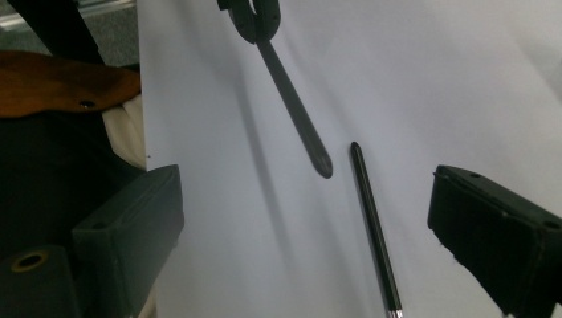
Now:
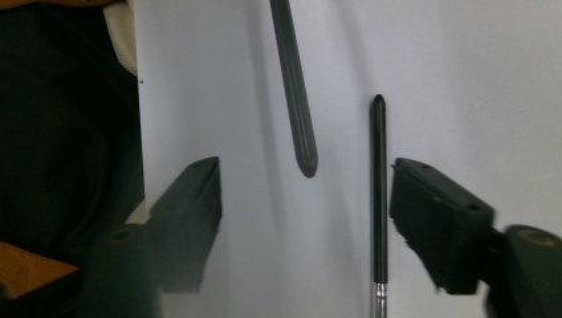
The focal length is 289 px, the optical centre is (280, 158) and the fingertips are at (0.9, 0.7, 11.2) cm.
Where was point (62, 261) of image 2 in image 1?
out of view
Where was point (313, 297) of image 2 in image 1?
out of view
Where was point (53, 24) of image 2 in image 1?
[59, 126]
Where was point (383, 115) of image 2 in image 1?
[362, 157]
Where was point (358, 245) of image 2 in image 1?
[354, 274]
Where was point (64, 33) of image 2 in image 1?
[68, 133]
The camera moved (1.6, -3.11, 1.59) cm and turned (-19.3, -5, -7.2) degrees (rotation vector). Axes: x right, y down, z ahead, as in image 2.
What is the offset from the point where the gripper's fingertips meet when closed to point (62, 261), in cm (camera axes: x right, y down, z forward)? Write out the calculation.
Match in image 1: out of view, so can't triangulate
Depth ≈ 21.8 cm
Right of the camera ≈ -16.6 cm
Down from the camera ≈ 7.9 cm
Offset = (right, down, depth) − fingertips = (-16.6, 7.9, 21.8) − (0.9, 0.7, 11.2) = (-17.5, 7.2, 10.6) cm
Between the fingers? no
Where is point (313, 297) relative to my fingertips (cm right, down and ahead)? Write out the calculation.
Match in image 1: out of view, so can't triangulate
Depth ≈ 16.3 cm
Right of the camera = (x − centre x) × depth / focal length = (313 − 280) × 16.3 / 289 = 1.9 cm
Down from the camera = (y − centre y) × depth / focal length = (297 − 158) × 16.3 / 289 = 7.8 cm
Offset = (right, down, depth) − fingertips = (1.9, 7.8, 16.3) − (0.9, 0.7, 11.2) = (1.0, 7.1, 5.1) cm
Between the fingers? no
